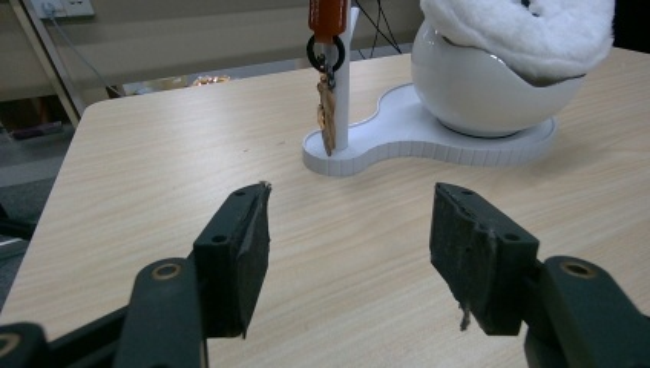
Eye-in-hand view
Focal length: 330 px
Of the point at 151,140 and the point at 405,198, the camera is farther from the point at 151,140.
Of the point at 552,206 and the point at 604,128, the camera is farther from the point at 604,128.
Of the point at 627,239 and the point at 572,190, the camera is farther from the point at 572,190.
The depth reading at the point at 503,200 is twenty-four centimetres.
